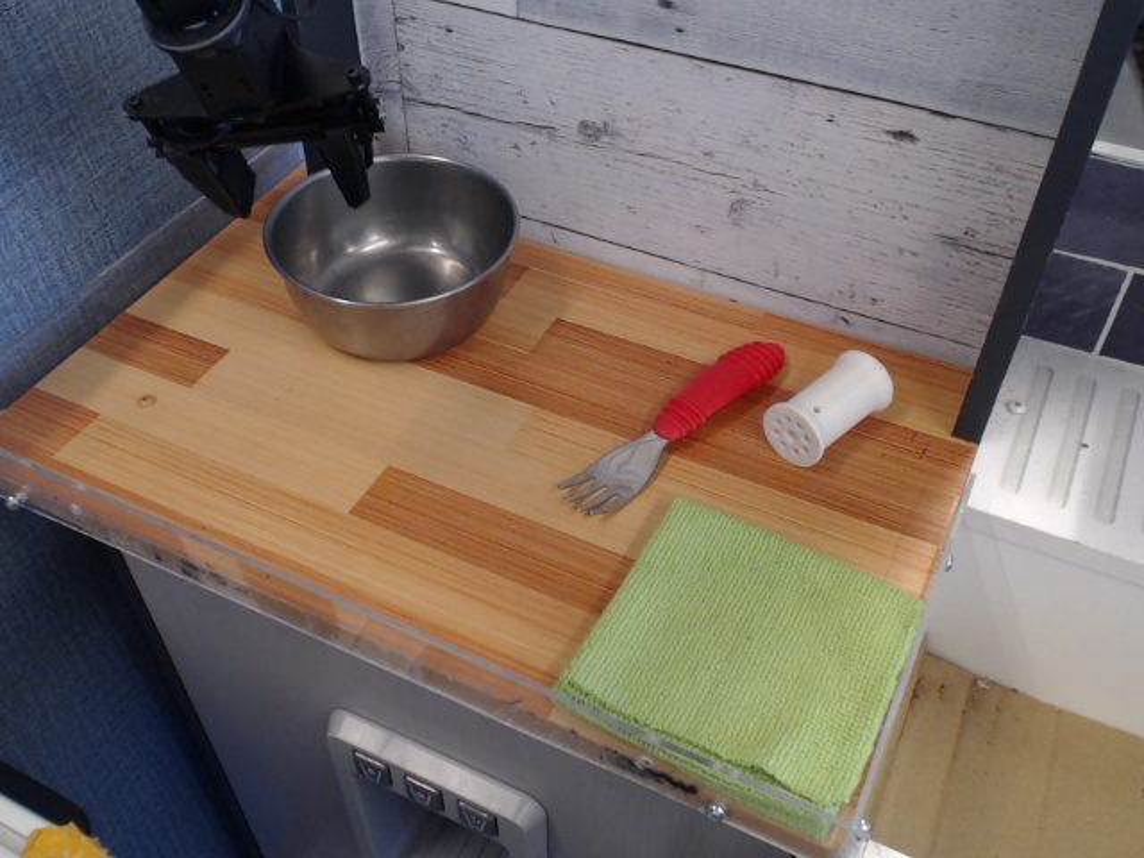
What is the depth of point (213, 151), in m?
0.464
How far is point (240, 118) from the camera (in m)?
0.433
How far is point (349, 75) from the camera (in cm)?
43.5
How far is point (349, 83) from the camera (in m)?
0.433
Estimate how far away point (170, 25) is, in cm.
38.9
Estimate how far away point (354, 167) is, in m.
0.461
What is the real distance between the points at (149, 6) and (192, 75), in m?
0.037
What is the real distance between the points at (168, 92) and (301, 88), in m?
0.057
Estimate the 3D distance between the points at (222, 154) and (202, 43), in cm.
9.2
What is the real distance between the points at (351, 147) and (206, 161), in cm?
6.3
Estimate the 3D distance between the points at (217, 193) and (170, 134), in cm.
3.3
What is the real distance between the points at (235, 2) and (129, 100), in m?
0.079
